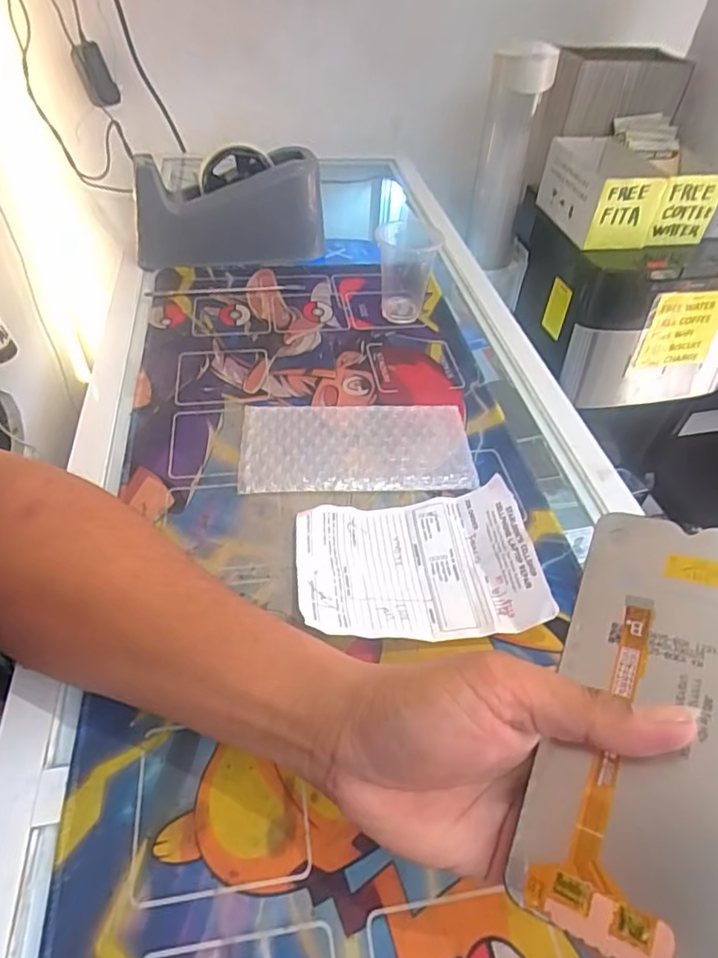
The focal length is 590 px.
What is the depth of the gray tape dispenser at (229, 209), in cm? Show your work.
Endpoints: (135, 211), (321, 202)
True size ≈ 20.1 cm
Apparent size = √((321 − 135)² + (211 − 202)²) = 186 px
Distance from the camera = focal length × true size / apparent size = 590 × 20.1 / 186 = 63.8 cm
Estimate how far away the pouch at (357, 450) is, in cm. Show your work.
Endpoints: (239, 450), (471, 451)
True size ≈ 17.5 cm
Apparent size = √((471 − 239)² + (451 − 450)²) = 232 px
Distance from the camera = focal length × true size / apparent size = 590 × 17.5 / 232 = 44.5 cm
